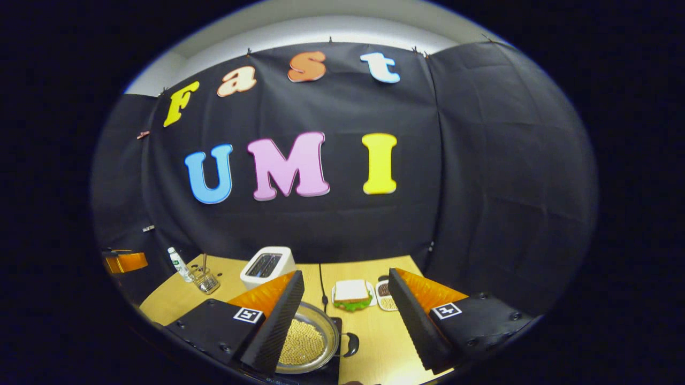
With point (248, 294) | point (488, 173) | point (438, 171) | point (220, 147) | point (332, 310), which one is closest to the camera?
point (248, 294)

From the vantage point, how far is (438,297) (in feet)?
0.267

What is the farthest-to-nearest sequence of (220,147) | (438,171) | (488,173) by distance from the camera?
(438,171) > (220,147) > (488,173)

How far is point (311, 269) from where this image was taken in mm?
672

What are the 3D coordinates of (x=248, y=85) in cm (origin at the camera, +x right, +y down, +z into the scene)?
(-50.2, -66.3, 61.4)

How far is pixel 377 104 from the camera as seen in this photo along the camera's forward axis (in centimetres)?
71.7

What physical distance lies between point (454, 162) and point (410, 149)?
0.809 ft

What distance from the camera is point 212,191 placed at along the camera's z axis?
712mm

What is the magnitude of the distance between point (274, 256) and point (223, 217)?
481 mm

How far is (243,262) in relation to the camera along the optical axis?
0.723 meters

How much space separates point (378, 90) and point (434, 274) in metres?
1.221

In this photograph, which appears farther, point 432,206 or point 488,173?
point 432,206

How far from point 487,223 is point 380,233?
54.2cm

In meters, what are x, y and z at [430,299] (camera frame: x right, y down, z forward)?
(0.055, 0.075, 0.081)

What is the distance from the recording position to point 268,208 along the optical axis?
0.767 metres

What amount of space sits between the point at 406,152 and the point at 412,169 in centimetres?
10.3

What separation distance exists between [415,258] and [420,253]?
4.3 cm

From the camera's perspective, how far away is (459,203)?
72.1 centimetres

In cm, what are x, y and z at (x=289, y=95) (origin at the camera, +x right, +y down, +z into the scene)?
(-26.2, -54.7, 66.1)

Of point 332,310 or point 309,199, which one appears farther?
point 309,199

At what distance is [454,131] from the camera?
688 mm

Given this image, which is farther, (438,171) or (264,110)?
(438,171)

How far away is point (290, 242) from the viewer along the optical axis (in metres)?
0.808
